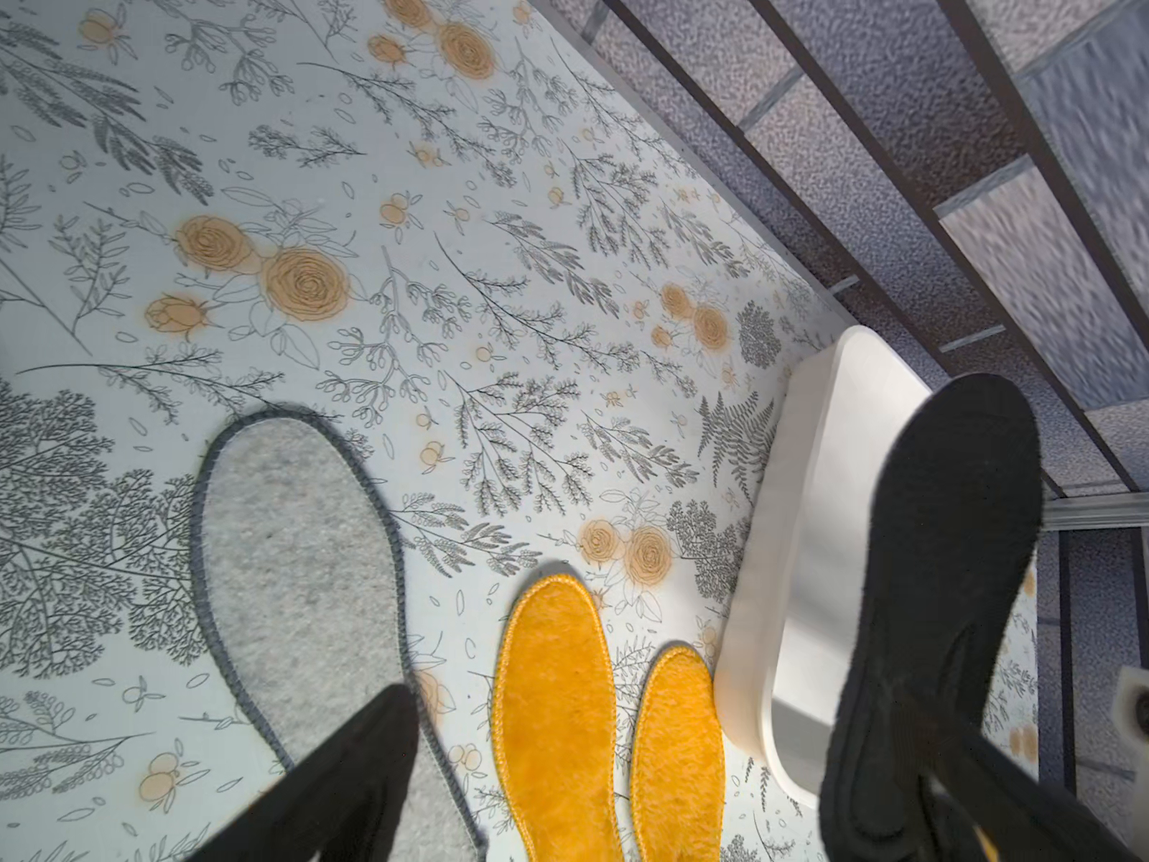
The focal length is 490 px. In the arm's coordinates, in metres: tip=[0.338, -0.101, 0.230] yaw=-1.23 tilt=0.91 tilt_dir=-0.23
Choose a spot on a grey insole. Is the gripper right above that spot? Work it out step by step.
Grey insole: pixel (299, 537)
Where the gripper would land: (423, 616)
Gap right in the image: about -0.061 m
Gap up in the image: about 0.038 m
Image right, in the arm's axes = (cos(yaw), sin(yaw)) = (cos(-1.23), sin(-1.23)) = (0.334, -0.942)
Image up, in the arm's axes = (-sin(yaw), cos(yaw)) = (0.942, 0.334)
Move = gap right * image right + gap up * image up = -0.061 * (0.334, -0.942) + 0.038 * (0.942, 0.334) = (0.015, 0.070) m
New position = tip + move = (0.338, -0.101) + (0.015, 0.070) = (0.353, -0.031) m
Distance to move = sqrt(0.015^2 + 0.070^2) = 0.072 m
Lined up (within 0.02 m)? 0.072 >= 0.02, so no
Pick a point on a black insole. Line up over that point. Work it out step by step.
Black insole: pixel (943, 582)
Where the gripper would land: (423, 616)
Gap right in the image: about 0.193 m
Gap up in the image: about 0.017 m
Image right, in the arm's axes = (cos(yaw), sin(yaw)) = (cos(-1.23), sin(-1.23)) = (0.334, -0.942)
Image up, in the arm's axes = (-sin(yaw), cos(yaw)) = (0.942, 0.334)
Move = gap right * image right + gap up * image up = 0.193 * (0.334, -0.942) + 0.017 * (0.942, 0.334) = (0.080, -0.176) m
New position = tip + move = (0.338, -0.101) + (0.080, -0.176) = (0.418, -0.277) m
Distance to move = sqrt(0.080^2 + (-0.176)^2) = 0.193 m
Lined up to begin with (within 0.02 m)? 0.193 >= 0.02, so no
